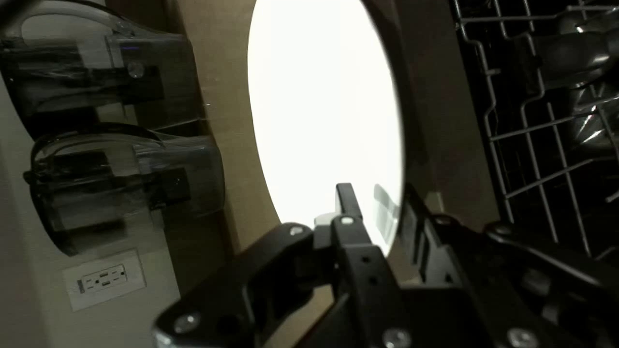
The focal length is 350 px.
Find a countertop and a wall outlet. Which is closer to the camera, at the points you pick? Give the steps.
Countertop: at (222, 87), depth ≈ 48.8 cm
Wall outlet: at (104, 281), depth ≈ 65.8 cm
Compare the depths: 48.8 < 65.8
Answer: countertop
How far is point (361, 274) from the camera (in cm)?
9.2
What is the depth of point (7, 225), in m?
0.607
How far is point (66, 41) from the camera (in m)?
0.526
